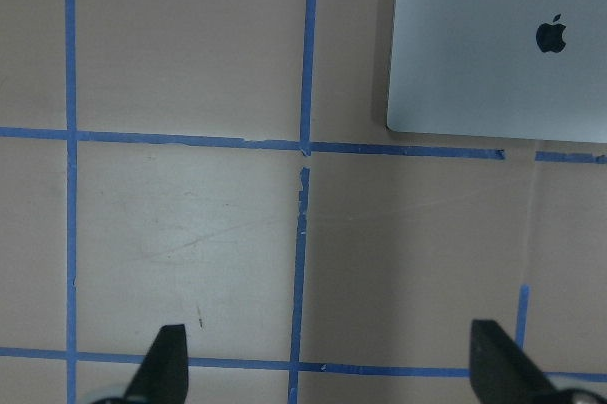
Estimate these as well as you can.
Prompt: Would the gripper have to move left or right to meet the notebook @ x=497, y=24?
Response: right

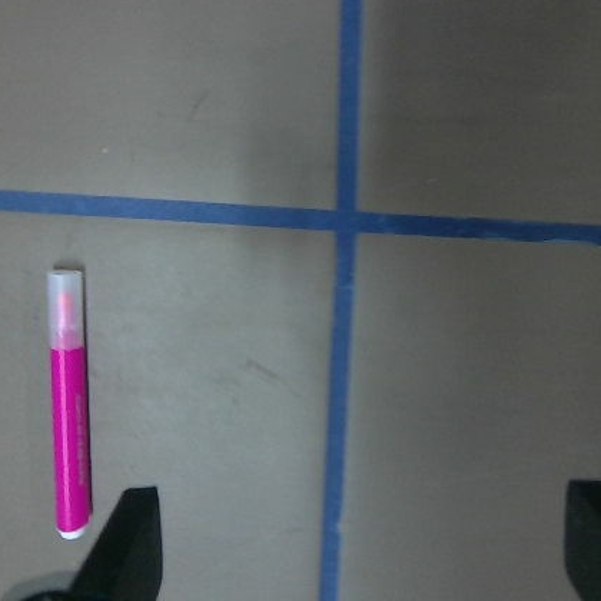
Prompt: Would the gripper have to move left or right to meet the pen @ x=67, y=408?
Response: left

